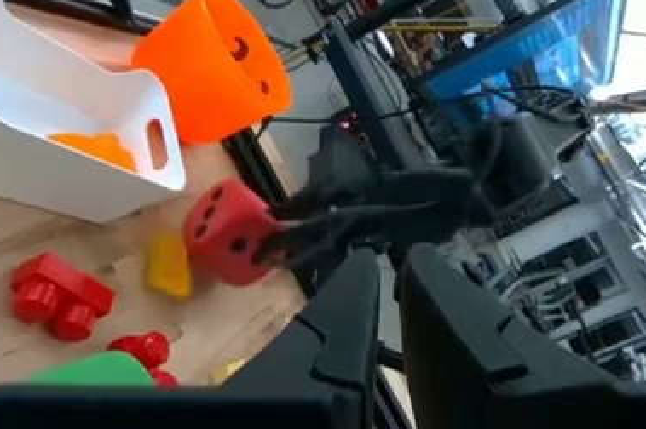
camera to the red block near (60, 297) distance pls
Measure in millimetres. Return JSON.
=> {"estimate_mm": 382}
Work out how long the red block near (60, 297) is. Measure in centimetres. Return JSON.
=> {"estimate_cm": 6}
